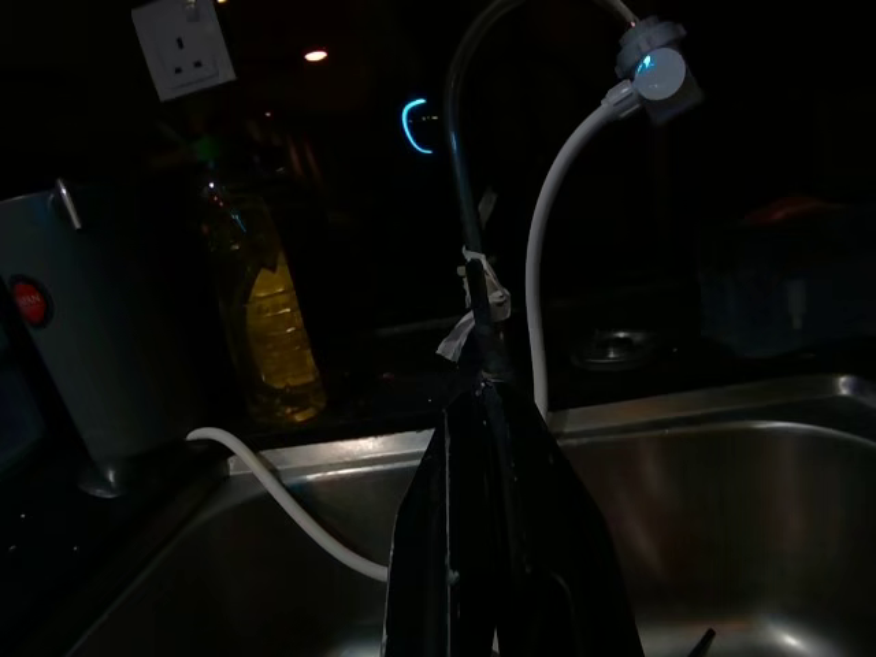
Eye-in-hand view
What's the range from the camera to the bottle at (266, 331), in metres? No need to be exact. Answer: approx. 0.51 metres
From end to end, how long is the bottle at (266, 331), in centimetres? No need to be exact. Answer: approx. 23 centimetres
